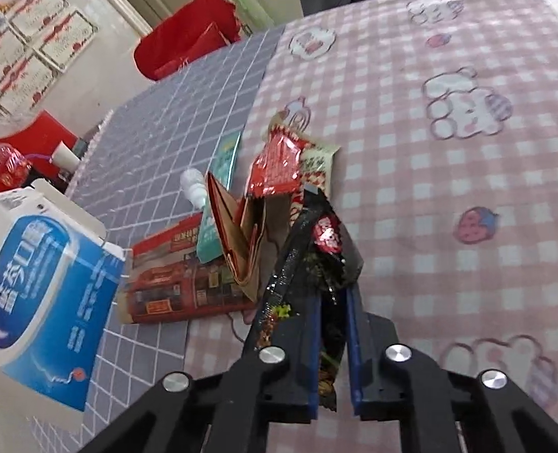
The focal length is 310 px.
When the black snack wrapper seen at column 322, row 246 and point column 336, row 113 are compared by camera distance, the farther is point column 336, row 113.
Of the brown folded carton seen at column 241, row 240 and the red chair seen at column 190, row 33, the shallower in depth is the brown folded carton.
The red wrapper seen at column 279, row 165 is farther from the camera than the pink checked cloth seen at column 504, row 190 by 0.067m.
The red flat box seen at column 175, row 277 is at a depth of 0.238m.
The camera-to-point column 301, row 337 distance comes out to 0.085m.
